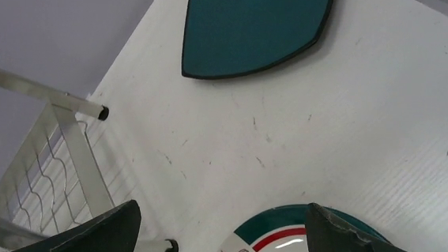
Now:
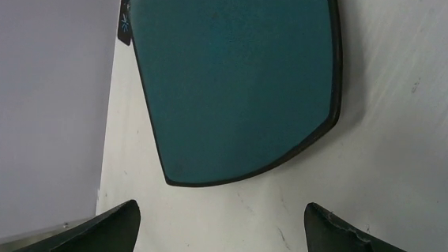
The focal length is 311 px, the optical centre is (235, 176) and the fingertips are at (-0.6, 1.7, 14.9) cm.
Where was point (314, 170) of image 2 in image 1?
[291, 81]
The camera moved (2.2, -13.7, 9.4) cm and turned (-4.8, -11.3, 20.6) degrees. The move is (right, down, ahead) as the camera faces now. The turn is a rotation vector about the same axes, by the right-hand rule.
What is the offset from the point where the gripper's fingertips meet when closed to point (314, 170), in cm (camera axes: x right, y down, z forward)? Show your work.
Same point in image 1: (291, 81)
Lens distortion: small
Corrected for the turn = (291, 81) rotated by (4.8, 11.3, -20.6) degrees = (313, 21)
Parallax in y = 21 - 170 = -149 px
Pixels from centre = 21 - 176 = -155 px
Depth = (focal length * move down - pixels from centre * move ahead) / parallax = (311 * (-13.7) - (-155) * 9.4) / (-149) = (-4260.7 - (-1457)) / (-149) = -2803.7 / (-149) = 18.8 cm
Right of the camera = (x - centre x) * depth / focal length = (314 - 235) * 18.8 / 311 = 4.8 cm
Down from the camera = (y - centre y) * depth / focal length = (170 - 176) * 18.8 / 311 = -0.4 cm
From the fingertips = (right, down, depth) - fingertips = (4.8, -0.4, 18.8) - (-0.6, 1.7, 14.9) = (5.4, -2.1, 3.9) cm
Between the fingers? no
